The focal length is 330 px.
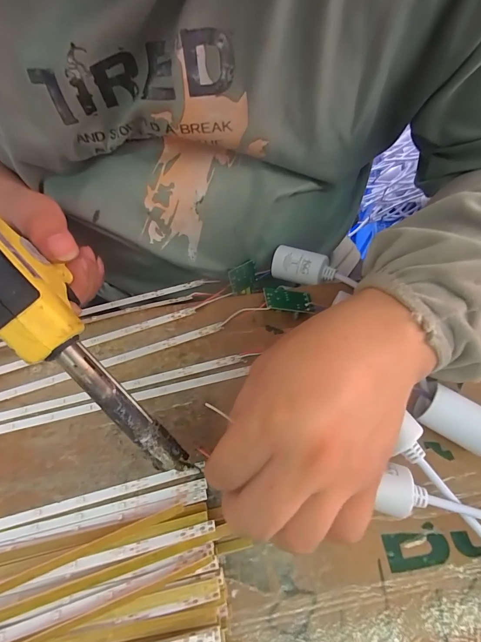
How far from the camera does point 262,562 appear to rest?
190 mm

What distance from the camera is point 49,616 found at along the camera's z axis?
0.16 metres

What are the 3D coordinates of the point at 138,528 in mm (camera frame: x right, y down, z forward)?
(-56, 115, 183)

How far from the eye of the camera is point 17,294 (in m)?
0.15

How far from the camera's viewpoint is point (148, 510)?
7.87 inches

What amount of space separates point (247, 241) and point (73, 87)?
0.501 feet

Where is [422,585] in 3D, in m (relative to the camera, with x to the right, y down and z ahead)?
(0.102, 0.148, 0.185)

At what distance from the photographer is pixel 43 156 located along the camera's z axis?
244 mm

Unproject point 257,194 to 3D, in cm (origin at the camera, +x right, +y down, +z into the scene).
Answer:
(1.3, -9.8, 25.7)

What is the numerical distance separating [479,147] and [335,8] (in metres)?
0.13

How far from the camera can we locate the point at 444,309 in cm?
17.1

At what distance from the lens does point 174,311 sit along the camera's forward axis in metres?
0.26

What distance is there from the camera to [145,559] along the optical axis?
0.18 meters

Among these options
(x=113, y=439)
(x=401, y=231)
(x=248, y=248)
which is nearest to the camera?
(x=401, y=231)

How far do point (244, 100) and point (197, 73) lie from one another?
0.102ft

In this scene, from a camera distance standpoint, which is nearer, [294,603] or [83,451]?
[294,603]

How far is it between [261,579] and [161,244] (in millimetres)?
240

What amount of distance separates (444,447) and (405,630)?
10.3cm

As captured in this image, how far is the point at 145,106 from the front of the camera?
0.21m

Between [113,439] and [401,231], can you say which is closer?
[401,231]

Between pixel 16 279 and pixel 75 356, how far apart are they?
4.5cm

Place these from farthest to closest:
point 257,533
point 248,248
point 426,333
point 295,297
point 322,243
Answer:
point 322,243
point 248,248
point 295,297
point 426,333
point 257,533

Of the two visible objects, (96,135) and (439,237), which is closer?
(439,237)
